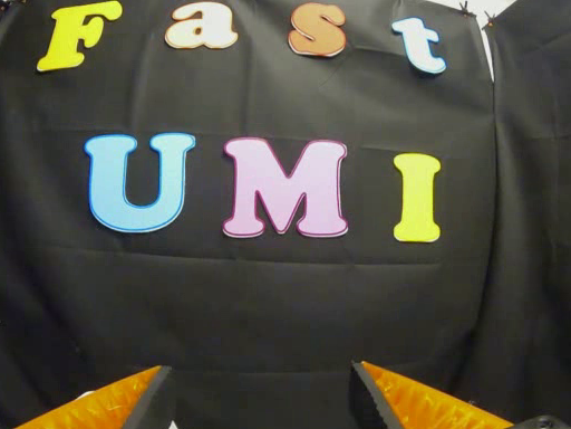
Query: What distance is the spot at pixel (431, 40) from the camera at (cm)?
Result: The camera is 117 cm from the spot at pixel (431, 40).
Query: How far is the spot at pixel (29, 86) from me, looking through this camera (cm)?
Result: It's about 90 cm away.
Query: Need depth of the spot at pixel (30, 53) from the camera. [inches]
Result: 36 in.
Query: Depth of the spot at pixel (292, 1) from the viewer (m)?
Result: About 1.09 m.
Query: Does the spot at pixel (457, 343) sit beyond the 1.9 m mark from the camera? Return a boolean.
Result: false
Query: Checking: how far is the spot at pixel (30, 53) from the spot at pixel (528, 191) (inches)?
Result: About 70 in, straight-line.
